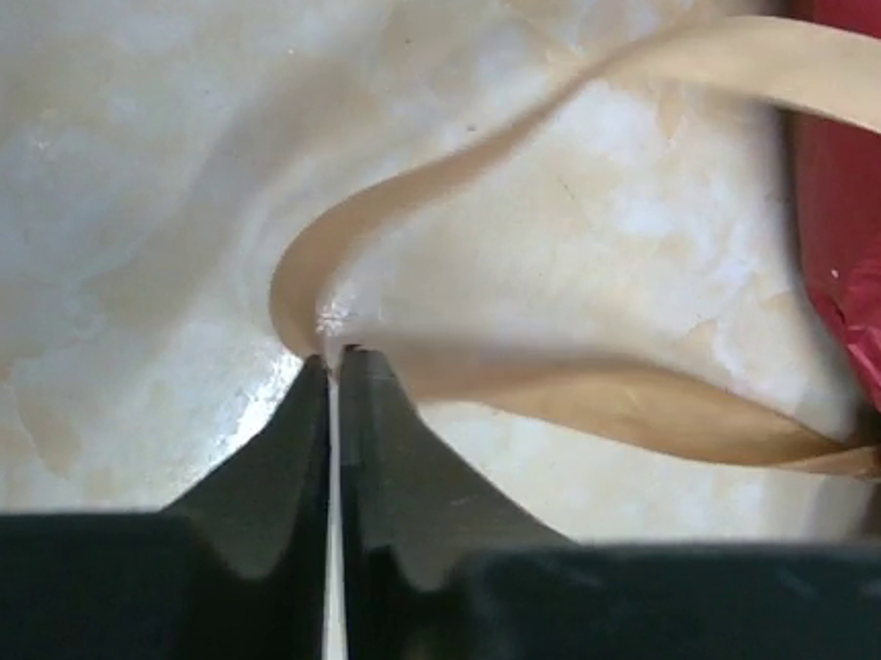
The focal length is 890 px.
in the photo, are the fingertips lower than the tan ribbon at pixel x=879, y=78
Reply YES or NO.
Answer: YES
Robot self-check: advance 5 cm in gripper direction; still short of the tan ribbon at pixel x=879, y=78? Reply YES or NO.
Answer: YES
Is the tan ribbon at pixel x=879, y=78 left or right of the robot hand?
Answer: right
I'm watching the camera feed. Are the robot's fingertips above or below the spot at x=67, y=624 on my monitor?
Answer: above
